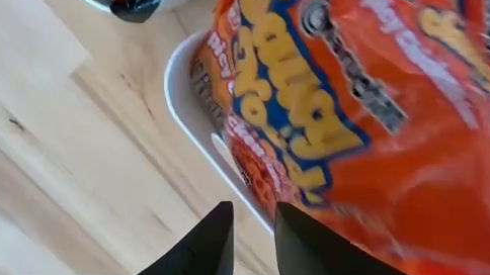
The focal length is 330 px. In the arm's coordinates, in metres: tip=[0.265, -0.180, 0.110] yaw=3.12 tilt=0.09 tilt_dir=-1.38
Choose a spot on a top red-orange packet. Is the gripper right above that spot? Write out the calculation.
Top red-orange packet: pixel (292, 169)
Where the gripper would land: (245, 139)
Error right in the image ≈ 0.011 m
Error up in the image ≈ 0.016 m, ignoring height (the point only appears below the landing spot because of the viewpoint)
Image right, in the arm's axes = (cos(yaw), sin(yaw)) = (cos(3.12), sin(3.12)) = (-1.000, 0.022)
Image up, in the arm's axes = (-sin(yaw), cos(yaw)) = (-0.022, -1.000)
Move = error right × image right + error up × image up = 0.011 × (-1.000, 0.022) + 0.016 × (-0.022, -1.000) = (-0.011, -0.016) m
Target = tip + move = (0.265, -0.180) + (-0.011, -0.016) = (0.254, -0.196) m
Length of the move = √((-0.011)² + (-0.016)²) = 0.019 m
Lined up (within 0.02 m)? 0.019 < 0.02, so yes
